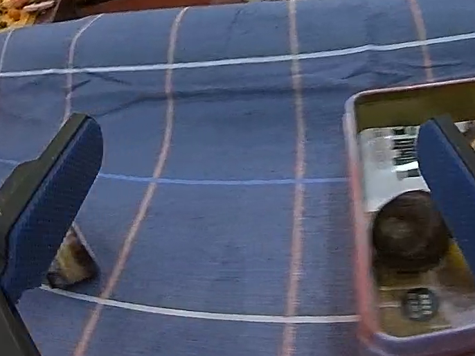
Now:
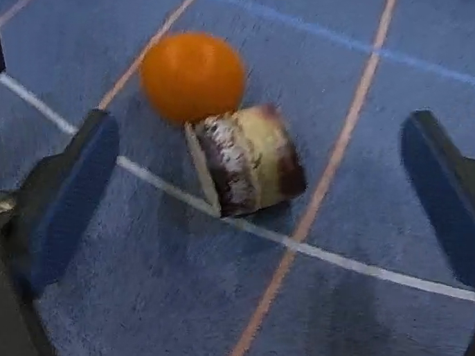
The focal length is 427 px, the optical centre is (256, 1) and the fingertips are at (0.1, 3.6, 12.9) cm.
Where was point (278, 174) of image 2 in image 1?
[78, 263]
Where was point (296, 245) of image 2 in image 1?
[102, 301]
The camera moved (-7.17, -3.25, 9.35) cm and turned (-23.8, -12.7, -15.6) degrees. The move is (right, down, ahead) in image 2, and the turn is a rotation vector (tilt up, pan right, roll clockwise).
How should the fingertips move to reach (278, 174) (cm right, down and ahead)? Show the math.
In image 1: (78, 263)
Lens distortion: too large to triangulate
Depth by eye: about 11.6 cm
Right of the camera: about 0.6 cm
Down from the camera: about 5.0 cm
Offset = (right, down, depth) - fingertips = (0.6, 5.0, 11.6) - (0.1, 3.6, 12.9) = (0.5, 1.4, -1.3) cm
If I closed now, would that point be between the fingertips? yes
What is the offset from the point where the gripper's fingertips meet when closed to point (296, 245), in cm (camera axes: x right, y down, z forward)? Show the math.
In image 1: (102, 301)
Lens distortion: too large to triangulate
Depth by eye: about 12.3 cm
Right of the camera: about 1.3 cm
Down from the camera: about 8.0 cm
Offset = (right, down, depth) - fingertips = (1.3, 8.0, 12.3) - (0.1, 3.6, 12.9) = (1.2, 4.4, -0.6) cm
If I closed now, would that point be between the fingertips? no
